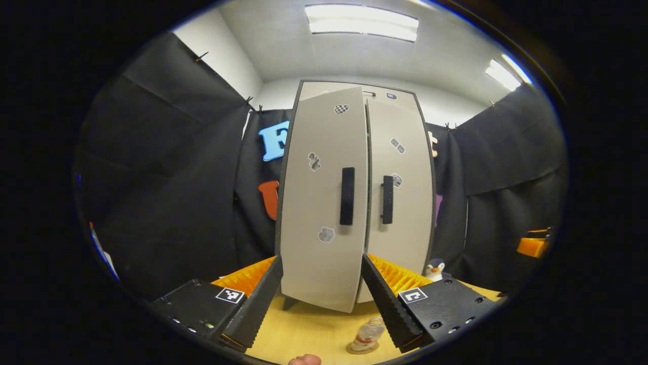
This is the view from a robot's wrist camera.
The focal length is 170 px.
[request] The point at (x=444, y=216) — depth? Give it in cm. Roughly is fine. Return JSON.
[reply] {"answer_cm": 83}
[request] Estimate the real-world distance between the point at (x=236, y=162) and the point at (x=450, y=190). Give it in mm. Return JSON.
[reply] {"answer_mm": 1537}
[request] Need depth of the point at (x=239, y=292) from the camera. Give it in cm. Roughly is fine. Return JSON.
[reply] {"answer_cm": 7}
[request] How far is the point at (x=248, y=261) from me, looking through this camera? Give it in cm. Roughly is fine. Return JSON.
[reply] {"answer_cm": 100}
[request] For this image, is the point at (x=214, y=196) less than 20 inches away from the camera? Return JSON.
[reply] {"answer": false}
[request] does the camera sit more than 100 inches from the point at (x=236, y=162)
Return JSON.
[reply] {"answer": false}
